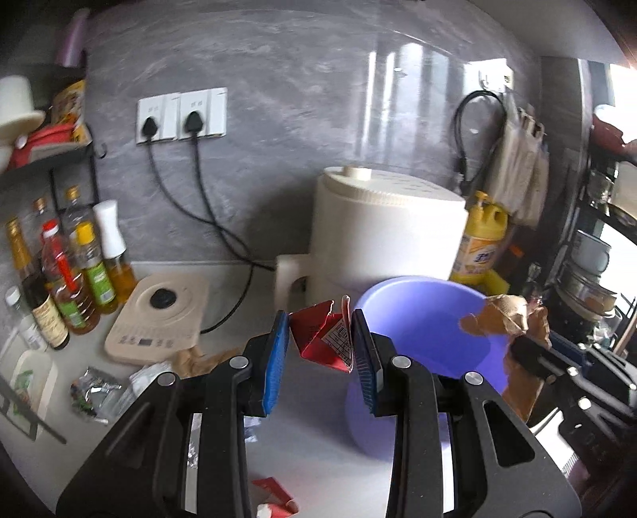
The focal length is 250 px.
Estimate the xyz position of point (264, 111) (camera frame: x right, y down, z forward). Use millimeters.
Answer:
(-92, -250, 365)

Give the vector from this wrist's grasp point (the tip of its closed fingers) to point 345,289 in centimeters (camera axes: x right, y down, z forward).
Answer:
(3.4, 0.6, 16.5)

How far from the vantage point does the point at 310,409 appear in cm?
27.5

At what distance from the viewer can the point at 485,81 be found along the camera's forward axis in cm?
37.6

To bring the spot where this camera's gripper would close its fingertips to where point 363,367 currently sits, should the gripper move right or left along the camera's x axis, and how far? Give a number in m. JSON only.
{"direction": "right", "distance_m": 0.018}

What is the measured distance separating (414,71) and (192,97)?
0.425 meters

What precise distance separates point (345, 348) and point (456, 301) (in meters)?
0.218

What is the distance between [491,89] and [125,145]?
2.729ft

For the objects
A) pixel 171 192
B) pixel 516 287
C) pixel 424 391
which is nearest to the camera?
pixel 424 391

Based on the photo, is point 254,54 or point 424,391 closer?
point 424,391

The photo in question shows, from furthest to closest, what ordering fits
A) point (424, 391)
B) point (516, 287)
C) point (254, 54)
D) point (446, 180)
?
point (516, 287), point (446, 180), point (254, 54), point (424, 391)

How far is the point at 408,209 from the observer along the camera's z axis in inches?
9.55

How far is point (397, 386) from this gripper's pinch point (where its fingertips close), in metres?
0.065

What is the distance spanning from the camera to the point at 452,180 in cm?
49.1

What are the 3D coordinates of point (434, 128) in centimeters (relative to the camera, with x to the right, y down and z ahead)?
(24.8, -27.2, 42.7)

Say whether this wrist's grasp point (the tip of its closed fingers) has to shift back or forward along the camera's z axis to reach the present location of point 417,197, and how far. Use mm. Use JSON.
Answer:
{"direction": "forward", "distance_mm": 111}

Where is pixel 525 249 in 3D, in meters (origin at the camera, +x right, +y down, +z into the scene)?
(0.605, -0.020, 0.522)

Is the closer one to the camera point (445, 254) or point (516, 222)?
point (445, 254)

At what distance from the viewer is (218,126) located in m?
0.351

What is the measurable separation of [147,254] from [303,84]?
46.0 centimetres

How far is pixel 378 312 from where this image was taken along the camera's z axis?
0.250 m

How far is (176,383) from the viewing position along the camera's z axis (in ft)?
0.213

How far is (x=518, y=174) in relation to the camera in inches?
16.55

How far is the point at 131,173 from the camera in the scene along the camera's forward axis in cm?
35.3

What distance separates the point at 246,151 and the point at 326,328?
0.377 m

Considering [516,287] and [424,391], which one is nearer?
[424,391]

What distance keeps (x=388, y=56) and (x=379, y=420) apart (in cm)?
55.8
